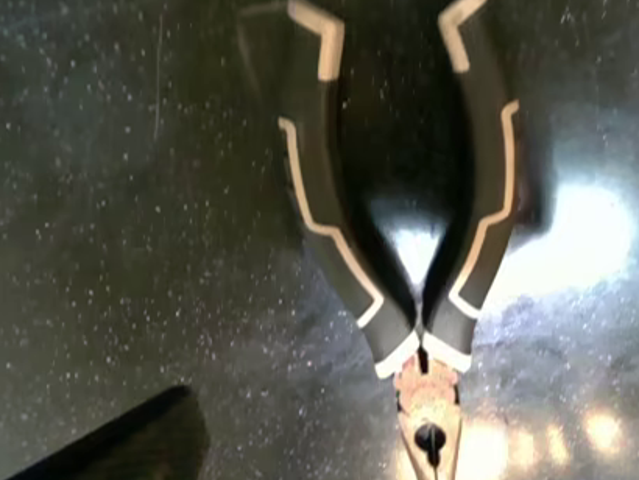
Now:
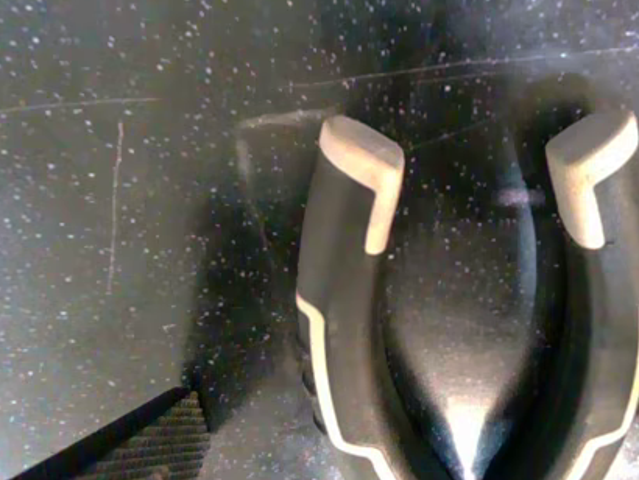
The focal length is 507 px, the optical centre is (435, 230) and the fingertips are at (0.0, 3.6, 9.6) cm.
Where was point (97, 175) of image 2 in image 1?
[146, 52]
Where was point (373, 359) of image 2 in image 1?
[334, 169]
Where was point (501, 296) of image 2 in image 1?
[422, 135]
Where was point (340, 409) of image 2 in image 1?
[310, 198]
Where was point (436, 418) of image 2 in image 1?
[389, 248]
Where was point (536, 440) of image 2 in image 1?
[454, 236]
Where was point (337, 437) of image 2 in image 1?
[309, 220]
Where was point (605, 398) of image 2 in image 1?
[487, 183]
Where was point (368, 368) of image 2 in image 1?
[331, 173]
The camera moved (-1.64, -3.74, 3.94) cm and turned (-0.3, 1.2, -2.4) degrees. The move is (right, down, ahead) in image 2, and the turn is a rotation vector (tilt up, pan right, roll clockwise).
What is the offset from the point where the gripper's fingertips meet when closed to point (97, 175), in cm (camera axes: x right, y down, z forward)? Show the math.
In image 1: (146, 52)
Lens distortion: small
Corrected for the turn = (146, 52) rotated by (0.3, -1.2, 2.4) degrees = (139, 34)
Parallax in y = 34 - 175 = -141 px
Pixels from centre = 34 - 230 = -196 px
Depth = (focal length * move down - pixels from centre * move ahead) / parallax = (507 * (-3.74) - (-196) * 3.94) / (-141) = (-1896.18 - (-772.24)) / (-141) = -1123.94 / (-141) = 8.0 cm
Right of the camera = (x - centre x) * depth / focal length = (97 - 435) * 8.0 / 507 = -5.3 cm
Down from the camera = (y - centre y) * depth / focal length = (175 - 230) * 8.0 / 507 = -0.9 cm
From the fingertips = (right, down, depth) - fingertips = (-5.3, -0.9, 8.0) - (0.0, 3.6, 9.6) = (-5.3, -4.5, -1.6) cm
Would the fingertips close on that exact spot? no
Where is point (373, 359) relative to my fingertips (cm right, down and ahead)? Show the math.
In image 1: (334, 169)
Lens distortion: small
Corrected for the turn = (334, 169) rotated by (0.3, -1.2, 2.4) degrees = (326, 162)
Parallax in y = 162 - 359 = -197 px
Pixels from centre = 162 - 230 = -68 px
Depth = (focal length * move down - pixels from centre * move ahead) / parallax = (507 * (-3.74) - (-68) * 3.94) / (-197) = (-1896.18 - (-267.92)) / (-197) = -1628.26 / (-197) = 8.3 cm
Right of the camera = (x - centre x) * depth / focal length = (373 - 435) * 8.3 / 507 = -1.0 cm
Down from the camera = (y - centre y) * depth / focal length = (359 - 230) * 8.3 / 507 = 2.1 cm
From the fingertips = (right, down, depth) - fingertips = (-1.0, 2.1, 8.3) - (0.0, 3.6, 9.6) = (-1.0, -1.5, -1.3) cm
Would the fingertips close on that exact spot? no
